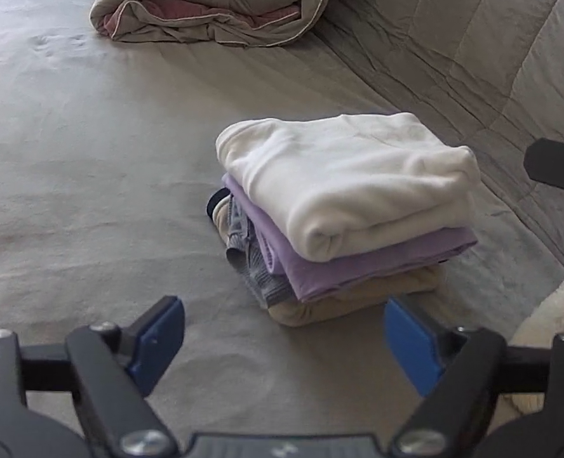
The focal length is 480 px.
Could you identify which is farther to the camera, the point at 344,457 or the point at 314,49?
the point at 314,49

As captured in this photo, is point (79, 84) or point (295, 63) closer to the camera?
point (79, 84)

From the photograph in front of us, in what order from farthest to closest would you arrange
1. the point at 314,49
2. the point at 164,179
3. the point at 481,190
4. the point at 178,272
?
1. the point at 314,49
2. the point at 481,190
3. the point at 164,179
4. the point at 178,272

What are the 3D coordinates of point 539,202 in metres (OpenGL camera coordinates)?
(0.343, 0.031, -0.567)

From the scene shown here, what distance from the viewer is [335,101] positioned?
762mm

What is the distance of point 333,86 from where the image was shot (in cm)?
80.9

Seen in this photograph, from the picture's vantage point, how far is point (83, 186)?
19.69 inches

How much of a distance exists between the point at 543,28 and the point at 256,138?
0.492 metres

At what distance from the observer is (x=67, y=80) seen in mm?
683

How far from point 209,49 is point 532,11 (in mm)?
593

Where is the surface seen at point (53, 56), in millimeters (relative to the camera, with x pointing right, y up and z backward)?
(-415, 306, -747)

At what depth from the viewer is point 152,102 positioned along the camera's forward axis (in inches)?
26.55

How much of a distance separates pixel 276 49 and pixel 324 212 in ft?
2.297

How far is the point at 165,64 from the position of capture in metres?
0.787

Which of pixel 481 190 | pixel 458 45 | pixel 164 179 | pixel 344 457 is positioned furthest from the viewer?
pixel 458 45

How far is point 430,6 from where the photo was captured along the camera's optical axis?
0.766 m

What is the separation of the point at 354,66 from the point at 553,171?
790mm

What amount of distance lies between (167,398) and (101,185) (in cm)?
27.1

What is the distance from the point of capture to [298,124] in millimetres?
435

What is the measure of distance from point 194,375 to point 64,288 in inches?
5.61

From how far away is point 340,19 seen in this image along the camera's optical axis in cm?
96.4

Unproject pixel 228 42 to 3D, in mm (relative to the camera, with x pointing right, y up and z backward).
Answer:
(-108, 375, -900)
